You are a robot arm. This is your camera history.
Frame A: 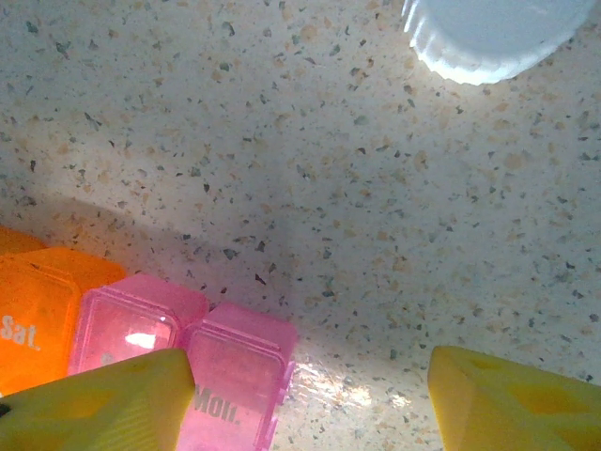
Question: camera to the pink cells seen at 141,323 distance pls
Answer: Roughly 95 millimeters.

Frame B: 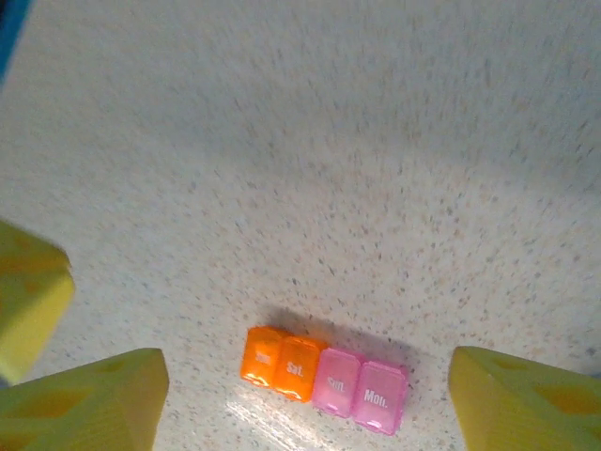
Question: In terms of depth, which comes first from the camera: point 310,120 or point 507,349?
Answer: Point 507,349.

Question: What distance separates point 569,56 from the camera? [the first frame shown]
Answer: Roughly 94 millimeters.

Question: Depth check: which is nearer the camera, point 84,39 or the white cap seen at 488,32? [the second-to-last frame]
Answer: The white cap seen at 488,32.

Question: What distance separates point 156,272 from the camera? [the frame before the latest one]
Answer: Roughly 116 millimeters.

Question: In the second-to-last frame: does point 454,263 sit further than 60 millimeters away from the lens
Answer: Yes.

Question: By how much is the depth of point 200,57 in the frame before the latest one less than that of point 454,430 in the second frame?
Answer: 122 millimeters.

